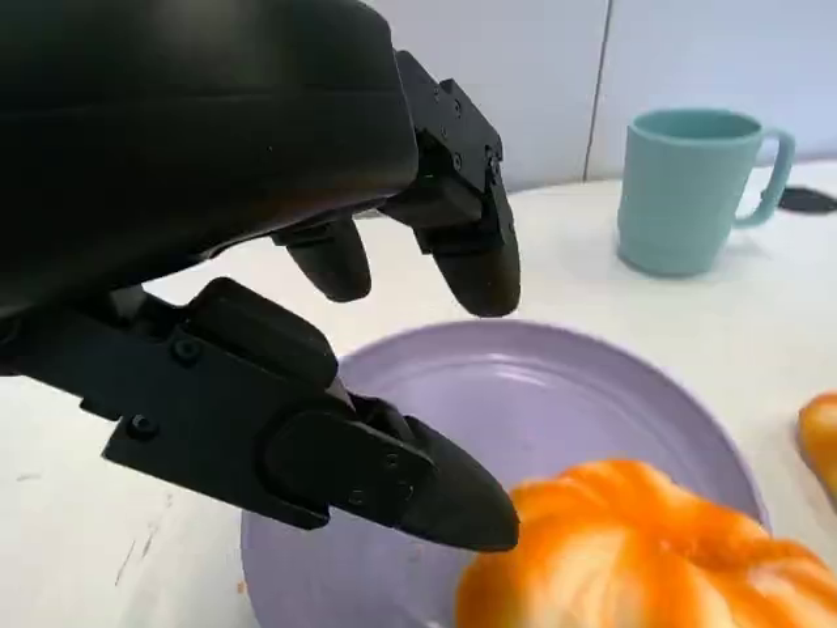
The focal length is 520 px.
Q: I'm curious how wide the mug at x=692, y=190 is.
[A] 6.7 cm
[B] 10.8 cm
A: B
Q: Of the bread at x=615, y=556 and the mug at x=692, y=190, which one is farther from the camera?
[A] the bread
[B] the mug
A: B
